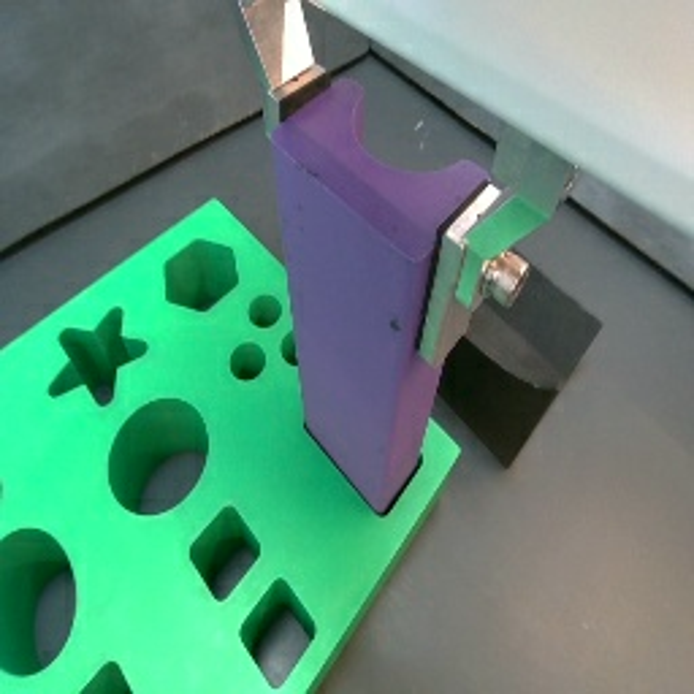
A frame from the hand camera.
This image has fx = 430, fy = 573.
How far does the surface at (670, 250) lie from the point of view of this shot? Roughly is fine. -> 38cm
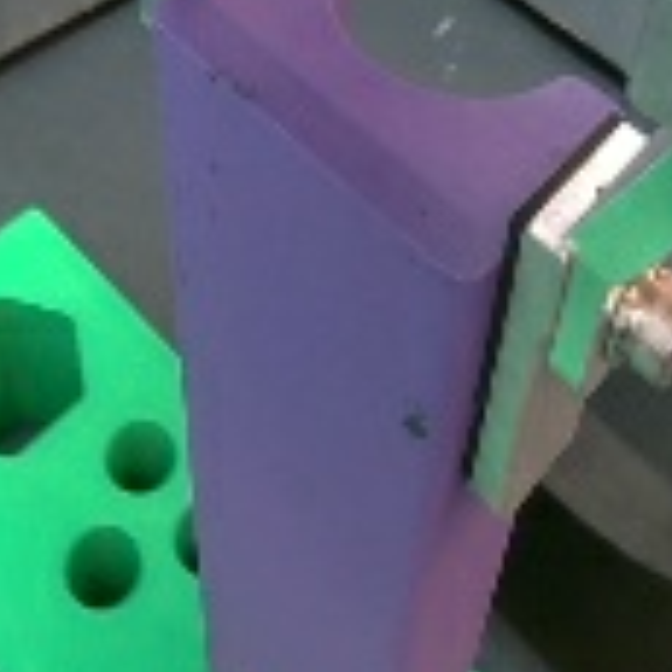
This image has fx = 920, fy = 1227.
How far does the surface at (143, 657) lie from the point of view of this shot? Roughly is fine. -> 24cm
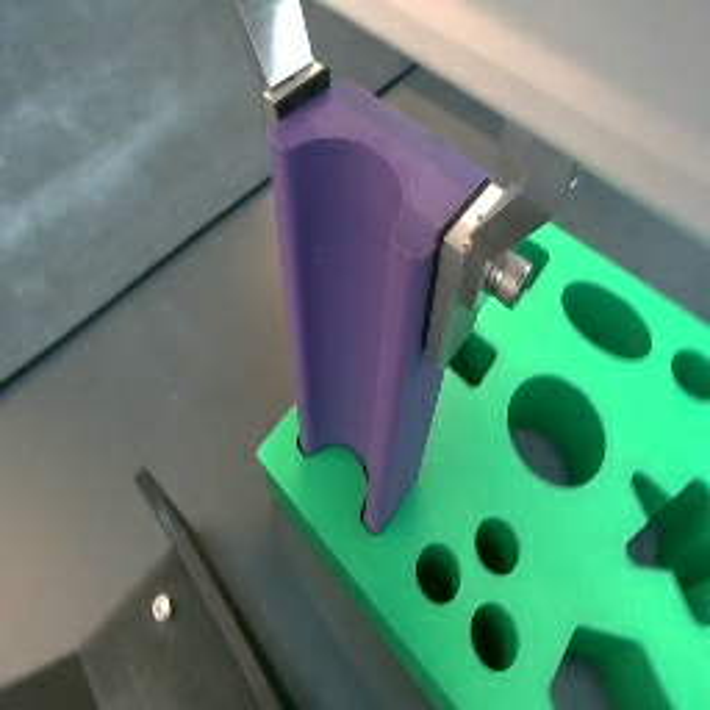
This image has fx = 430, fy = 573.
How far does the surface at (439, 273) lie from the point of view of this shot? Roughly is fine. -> 11cm
